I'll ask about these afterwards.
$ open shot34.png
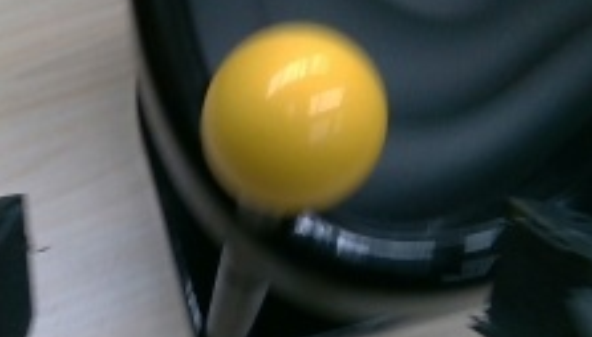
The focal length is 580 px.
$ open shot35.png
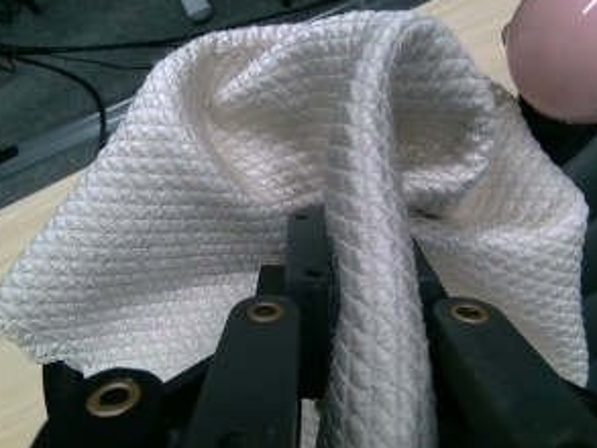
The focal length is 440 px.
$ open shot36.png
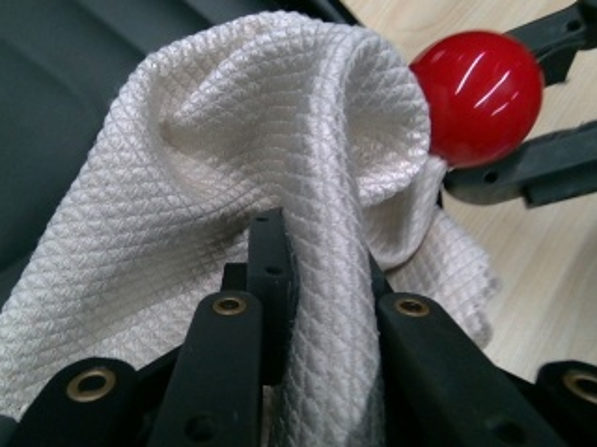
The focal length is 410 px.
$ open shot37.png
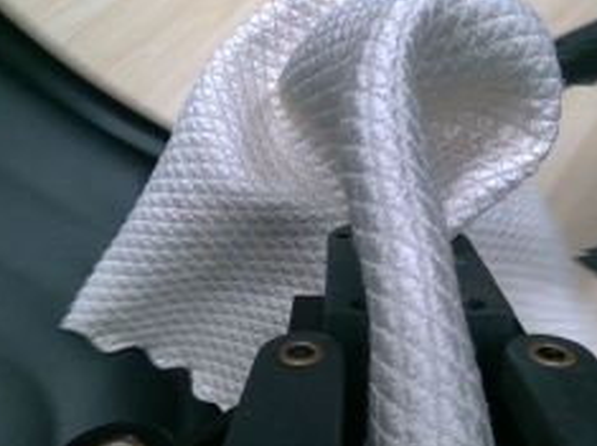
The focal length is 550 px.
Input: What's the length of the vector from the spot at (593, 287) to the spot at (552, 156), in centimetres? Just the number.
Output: 7.8
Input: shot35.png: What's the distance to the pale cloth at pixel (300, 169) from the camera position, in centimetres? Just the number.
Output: 14.2
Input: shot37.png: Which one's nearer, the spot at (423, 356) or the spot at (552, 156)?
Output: spot at (423, 356)
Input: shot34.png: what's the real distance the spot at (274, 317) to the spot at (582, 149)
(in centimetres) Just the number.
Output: 11.7
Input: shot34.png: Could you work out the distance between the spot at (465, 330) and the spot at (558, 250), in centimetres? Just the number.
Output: 16.1
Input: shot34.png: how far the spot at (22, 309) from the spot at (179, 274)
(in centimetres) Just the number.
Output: 13.9
